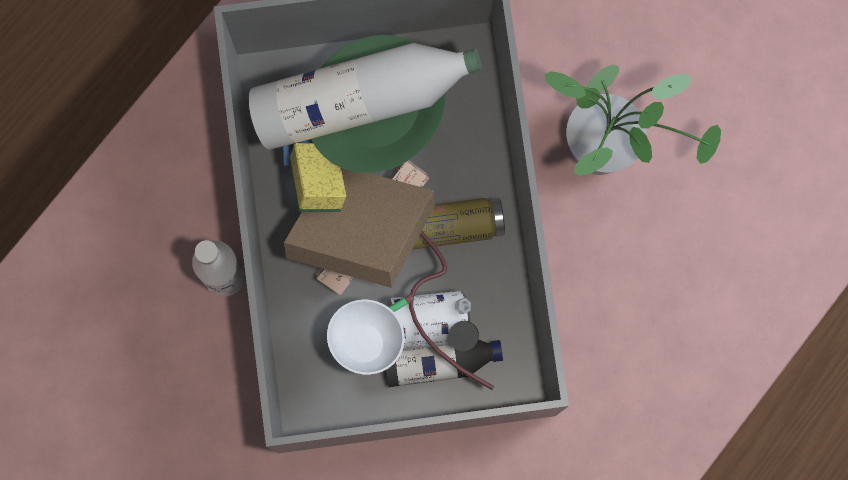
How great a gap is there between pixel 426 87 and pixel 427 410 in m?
0.49

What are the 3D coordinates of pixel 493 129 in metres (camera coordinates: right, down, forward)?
(0.102, -0.163, 2.572)

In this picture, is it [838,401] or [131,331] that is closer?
[131,331]

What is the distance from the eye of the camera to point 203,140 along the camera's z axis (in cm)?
257.0

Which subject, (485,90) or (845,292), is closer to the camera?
(485,90)

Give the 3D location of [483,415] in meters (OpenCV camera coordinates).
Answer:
(0.078, 0.230, 2.288)

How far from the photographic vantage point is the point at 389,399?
8.227 feet

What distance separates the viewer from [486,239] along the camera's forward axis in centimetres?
251.4

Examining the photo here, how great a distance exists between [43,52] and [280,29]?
1.03m

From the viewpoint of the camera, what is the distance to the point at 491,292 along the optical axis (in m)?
2.53

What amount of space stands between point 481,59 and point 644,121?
14.85 inches

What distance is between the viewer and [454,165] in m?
2.56

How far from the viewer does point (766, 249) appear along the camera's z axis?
100.36 inches

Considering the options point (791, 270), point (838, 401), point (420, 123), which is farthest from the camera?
point (838, 401)

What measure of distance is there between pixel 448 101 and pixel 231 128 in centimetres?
37.8

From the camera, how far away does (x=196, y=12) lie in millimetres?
3384

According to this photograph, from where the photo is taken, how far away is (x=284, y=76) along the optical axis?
2.58m
